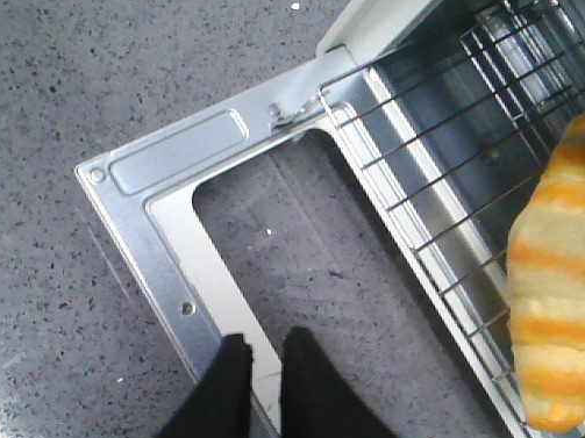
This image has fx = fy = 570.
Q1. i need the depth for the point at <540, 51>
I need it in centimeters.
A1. 37.6 centimeters

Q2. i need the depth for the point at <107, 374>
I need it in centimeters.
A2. 28.3 centimeters

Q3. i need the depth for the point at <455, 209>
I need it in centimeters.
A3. 33.2 centimeters

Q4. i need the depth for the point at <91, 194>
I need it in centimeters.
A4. 26.8 centimeters

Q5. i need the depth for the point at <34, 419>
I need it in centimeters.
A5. 26.7 centimeters

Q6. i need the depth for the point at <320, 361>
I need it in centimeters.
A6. 9.8 centimeters

